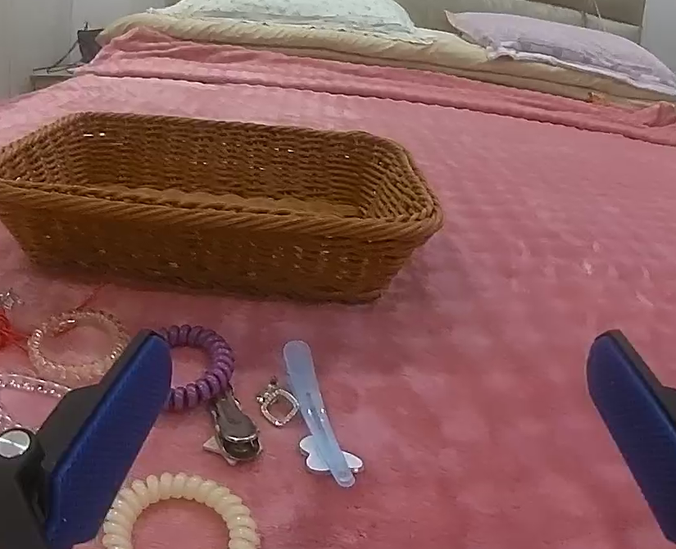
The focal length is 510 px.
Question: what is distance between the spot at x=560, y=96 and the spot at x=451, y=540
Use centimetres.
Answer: About 129.3 centimeters.

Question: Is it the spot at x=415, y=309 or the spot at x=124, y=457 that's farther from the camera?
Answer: The spot at x=415, y=309.

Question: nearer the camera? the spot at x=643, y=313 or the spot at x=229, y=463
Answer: The spot at x=229, y=463.

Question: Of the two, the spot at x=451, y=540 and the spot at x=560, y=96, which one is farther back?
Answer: The spot at x=560, y=96.

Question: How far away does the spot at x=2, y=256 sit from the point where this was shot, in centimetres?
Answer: About 28.5 centimeters.

